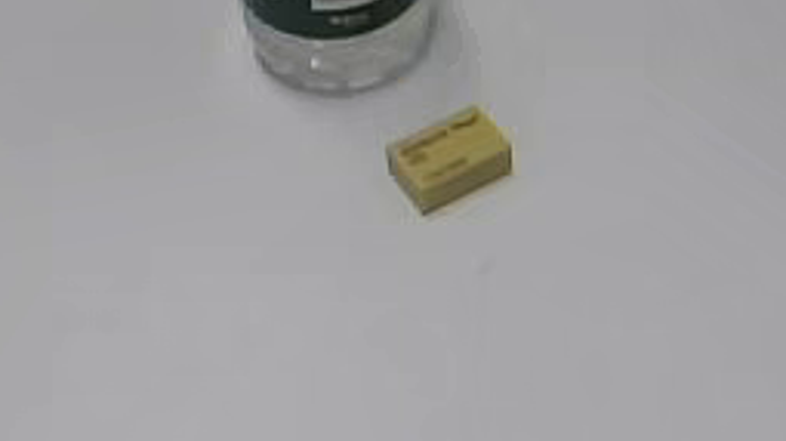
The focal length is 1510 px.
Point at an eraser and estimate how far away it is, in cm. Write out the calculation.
Pixel: (442, 161)
Edges: (401, 183), (500, 134)
Size in the image = sqrt((500 - 401)**2 + (183 - 134)**2) = 110 px
Real size ~ 3.3 cm
Distance from the camera = focal length * real size / size in the image = 1510 * 3.3 / 110 = 45.3 cm
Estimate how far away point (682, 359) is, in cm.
41.2
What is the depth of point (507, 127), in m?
0.464
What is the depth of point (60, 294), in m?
0.431
